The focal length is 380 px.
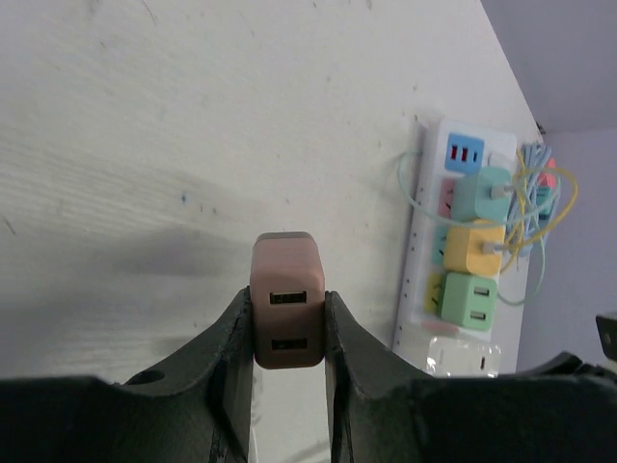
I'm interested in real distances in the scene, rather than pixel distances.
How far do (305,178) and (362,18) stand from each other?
136 millimetres

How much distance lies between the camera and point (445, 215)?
31.9 cm

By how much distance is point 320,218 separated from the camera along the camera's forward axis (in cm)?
25.6

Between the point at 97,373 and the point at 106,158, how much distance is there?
0.089 metres

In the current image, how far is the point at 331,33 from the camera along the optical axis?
252 millimetres

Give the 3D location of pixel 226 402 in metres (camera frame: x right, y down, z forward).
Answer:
(-0.018, 0.034, 0.076)

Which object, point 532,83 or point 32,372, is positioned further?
point 532,83

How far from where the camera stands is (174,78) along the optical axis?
0.564 feet

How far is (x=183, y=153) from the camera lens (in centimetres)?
17.8

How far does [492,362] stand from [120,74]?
0.286 m

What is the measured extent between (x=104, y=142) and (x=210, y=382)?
0.124 m

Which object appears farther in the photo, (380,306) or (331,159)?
(380,306)

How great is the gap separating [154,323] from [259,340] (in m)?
0.071

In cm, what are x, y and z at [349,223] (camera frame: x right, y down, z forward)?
(2.6, -0.8, 28.1)

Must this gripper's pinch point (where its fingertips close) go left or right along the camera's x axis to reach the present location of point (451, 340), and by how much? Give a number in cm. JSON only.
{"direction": "right", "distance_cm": 10.6}

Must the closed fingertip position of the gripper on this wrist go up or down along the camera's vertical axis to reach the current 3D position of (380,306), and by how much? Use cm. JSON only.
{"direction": "down", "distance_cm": 3.7}

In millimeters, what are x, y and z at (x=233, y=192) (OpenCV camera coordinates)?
(-43, -23, 201)

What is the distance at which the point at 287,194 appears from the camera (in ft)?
0.759

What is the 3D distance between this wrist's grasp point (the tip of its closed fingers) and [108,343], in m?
0.083

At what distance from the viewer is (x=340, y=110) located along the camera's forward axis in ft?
0.867

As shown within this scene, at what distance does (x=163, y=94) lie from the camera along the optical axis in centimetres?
16.9

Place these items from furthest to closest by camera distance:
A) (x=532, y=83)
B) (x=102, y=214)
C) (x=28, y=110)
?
(x=532, y=83) → (x=102, y=214) → (x=28, y=110)

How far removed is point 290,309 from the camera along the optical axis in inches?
5.03

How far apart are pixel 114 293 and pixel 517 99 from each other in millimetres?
649

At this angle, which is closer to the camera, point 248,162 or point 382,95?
point 248,162

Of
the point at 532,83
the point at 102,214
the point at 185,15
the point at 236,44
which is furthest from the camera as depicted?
the point at 532,83

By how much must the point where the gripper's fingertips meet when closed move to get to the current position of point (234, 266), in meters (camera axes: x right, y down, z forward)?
(-0.035, -0.007, 0.056)
